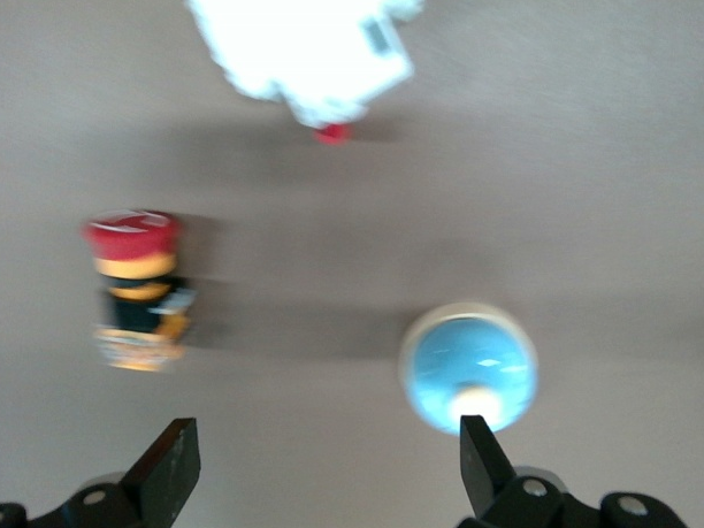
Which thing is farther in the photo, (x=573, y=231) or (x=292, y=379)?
(x=292, y=379)

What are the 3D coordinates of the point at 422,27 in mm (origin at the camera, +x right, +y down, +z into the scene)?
(30, -102, 189)

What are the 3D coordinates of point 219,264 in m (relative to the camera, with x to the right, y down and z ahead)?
(-0.070, 0.000, 0.237)

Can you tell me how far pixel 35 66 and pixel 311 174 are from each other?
0.143m

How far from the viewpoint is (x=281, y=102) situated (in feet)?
0.674

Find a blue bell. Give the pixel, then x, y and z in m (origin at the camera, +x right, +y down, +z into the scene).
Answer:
(468, 367), at (0.053, 0.047, 0.200)

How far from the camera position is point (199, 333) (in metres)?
0.252

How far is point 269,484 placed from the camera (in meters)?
0.283

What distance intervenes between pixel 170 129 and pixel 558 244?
19.5 centimetres

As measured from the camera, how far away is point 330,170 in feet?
0.700

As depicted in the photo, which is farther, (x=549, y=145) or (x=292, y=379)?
(x=292, y=379)

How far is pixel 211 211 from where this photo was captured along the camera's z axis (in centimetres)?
22.8

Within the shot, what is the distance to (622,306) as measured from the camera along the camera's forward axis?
216mm

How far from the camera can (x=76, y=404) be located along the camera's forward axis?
28.1 cm

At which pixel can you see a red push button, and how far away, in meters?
(134,287), 0.215 meters

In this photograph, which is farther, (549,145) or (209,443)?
(209,443)

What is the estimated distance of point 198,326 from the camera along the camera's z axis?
25.1 centimetres

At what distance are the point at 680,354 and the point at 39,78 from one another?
1.132ft

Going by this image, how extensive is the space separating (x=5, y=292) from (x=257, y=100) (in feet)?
0.627
